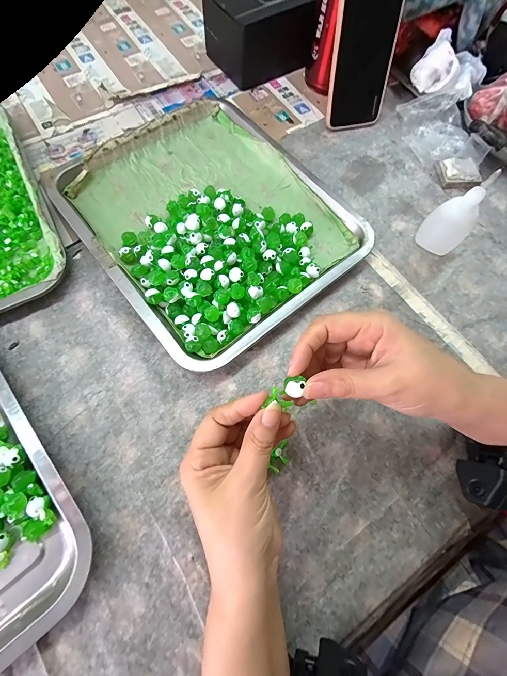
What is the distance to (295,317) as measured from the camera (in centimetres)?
31.3

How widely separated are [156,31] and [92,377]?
22.02 inches

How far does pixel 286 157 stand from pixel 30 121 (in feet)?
1.134

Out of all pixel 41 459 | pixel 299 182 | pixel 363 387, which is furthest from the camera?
pixel 299 182

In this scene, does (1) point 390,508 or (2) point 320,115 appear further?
(2) point 320,115

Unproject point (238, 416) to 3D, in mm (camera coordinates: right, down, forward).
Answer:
(-10, 52, 196)

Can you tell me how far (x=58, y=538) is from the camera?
24.0cm

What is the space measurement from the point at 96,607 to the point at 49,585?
0.040 meters

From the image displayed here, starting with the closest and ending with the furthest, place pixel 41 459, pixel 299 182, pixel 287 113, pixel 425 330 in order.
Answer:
pixel 41 459, pixel 425 330, pixel 299 182, pixel 287 113

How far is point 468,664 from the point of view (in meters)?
0.196

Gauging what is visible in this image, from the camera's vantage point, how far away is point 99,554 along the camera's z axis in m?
0.238

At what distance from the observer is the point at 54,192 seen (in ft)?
1.085

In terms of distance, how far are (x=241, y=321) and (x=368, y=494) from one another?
0.643 ft

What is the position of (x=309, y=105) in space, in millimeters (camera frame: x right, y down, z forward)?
(81, -340, 431)

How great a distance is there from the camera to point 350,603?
23.2 cm

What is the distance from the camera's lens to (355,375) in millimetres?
185

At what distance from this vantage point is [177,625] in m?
0.225

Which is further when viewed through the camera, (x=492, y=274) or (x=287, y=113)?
(x=287, y=113)

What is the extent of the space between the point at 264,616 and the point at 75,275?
340 millimetres

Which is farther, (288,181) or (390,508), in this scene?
(288,181)

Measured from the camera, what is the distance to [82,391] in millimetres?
282

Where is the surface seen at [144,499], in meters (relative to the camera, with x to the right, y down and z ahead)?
(-0.093, 0.137, 0.252)

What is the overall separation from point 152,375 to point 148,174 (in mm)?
261
